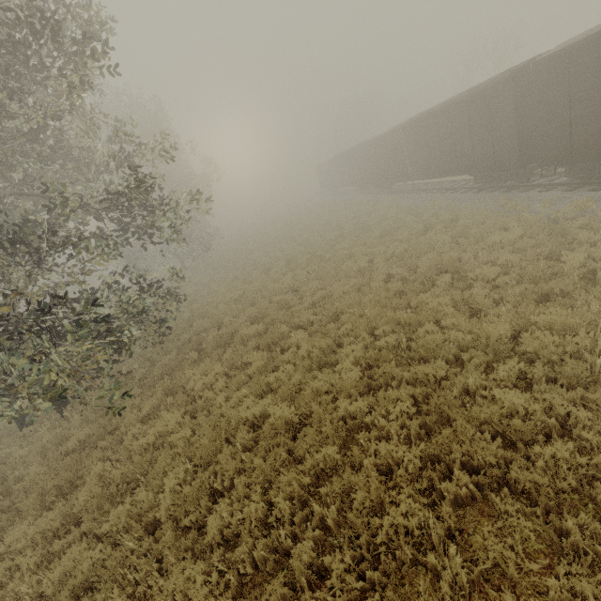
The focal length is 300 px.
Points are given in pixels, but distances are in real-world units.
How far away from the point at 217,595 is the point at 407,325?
6.42m

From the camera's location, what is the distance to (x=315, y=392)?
6.94 m

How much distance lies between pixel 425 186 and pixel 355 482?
24.5 meters

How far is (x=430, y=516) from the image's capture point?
3832 millimetres

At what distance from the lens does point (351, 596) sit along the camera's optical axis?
142 inches

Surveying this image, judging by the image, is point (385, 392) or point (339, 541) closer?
point (339, 541)

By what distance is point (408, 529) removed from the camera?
420cm

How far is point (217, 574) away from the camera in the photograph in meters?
4.14

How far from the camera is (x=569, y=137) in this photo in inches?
415

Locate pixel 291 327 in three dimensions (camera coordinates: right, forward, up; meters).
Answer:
(-0.32, 10.95, -0.97)

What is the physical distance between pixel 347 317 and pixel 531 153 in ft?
37.4

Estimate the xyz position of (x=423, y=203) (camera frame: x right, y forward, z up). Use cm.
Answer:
(818, 1991, 644)

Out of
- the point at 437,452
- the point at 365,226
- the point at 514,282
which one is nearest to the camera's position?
the point at 437,452

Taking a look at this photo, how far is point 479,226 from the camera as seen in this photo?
12.3 metres

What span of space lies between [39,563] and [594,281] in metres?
13.2

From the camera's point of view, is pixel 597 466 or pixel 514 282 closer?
pixel 597 466

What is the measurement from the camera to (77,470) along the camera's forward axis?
774 centimetres

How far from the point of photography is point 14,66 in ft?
22.1

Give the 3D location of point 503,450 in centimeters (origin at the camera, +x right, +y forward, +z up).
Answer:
(290, 429, -214)

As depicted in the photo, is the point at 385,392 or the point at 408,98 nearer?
the point at 385,392

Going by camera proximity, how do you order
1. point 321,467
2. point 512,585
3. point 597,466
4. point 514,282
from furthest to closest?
point 514,282 → point 321,467 → point 597,466 → point 512,585

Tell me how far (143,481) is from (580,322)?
30.7 ft
